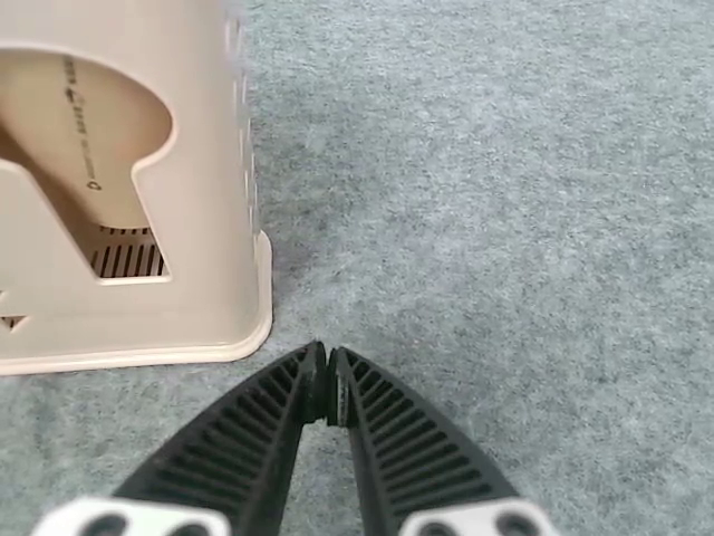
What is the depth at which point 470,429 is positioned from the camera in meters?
0.18

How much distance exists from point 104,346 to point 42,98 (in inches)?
3.99

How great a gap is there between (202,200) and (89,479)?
0.11m

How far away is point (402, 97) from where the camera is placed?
0.28 meters

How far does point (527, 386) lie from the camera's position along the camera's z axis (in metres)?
0.19

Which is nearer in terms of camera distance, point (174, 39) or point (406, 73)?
point (174, 39)

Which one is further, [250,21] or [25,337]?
[250,21]

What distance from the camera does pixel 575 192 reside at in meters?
0.24

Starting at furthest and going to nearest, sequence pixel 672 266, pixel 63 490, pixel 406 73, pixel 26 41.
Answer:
pixel 406 73
pixel 672 266
pixel 63 490
pixel 26 41

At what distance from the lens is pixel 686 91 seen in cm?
28.6

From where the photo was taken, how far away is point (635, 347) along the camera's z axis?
0.655 feet

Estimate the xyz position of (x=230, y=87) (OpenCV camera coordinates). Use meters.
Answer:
(-0.029, -0.042, 0.120)

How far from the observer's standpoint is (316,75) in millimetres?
290

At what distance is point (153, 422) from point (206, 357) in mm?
28

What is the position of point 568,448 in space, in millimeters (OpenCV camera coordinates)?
(76, 64, 179)

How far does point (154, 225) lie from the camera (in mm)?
133

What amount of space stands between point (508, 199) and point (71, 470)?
8.18 inches

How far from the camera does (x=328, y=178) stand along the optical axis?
0.25 m

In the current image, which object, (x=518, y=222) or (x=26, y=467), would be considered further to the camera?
(x=518, y=222)

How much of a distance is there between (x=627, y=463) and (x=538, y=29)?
25.6 cm

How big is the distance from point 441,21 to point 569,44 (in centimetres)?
7.8

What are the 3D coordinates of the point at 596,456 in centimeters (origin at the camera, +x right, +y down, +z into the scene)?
(8.5, 6.7, 17.7)

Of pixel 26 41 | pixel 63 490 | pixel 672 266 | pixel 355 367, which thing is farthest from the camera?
pixel 672 266
